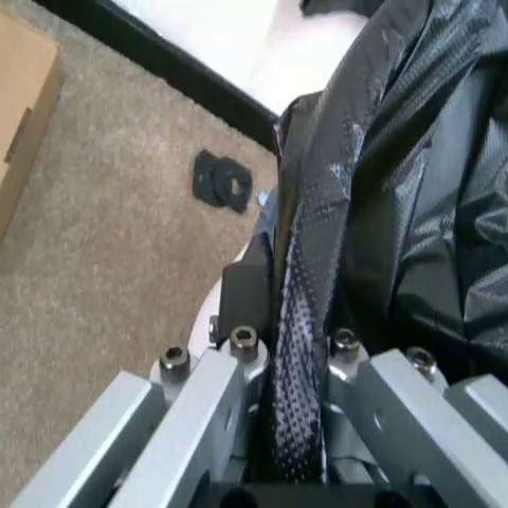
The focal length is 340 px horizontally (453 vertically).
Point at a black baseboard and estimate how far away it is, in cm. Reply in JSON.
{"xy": [193, 82], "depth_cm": 47.4}
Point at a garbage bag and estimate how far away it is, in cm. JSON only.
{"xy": [413, 106], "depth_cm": 13.5}
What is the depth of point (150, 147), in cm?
45.2
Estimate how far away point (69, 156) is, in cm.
39.9
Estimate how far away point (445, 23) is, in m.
0.123
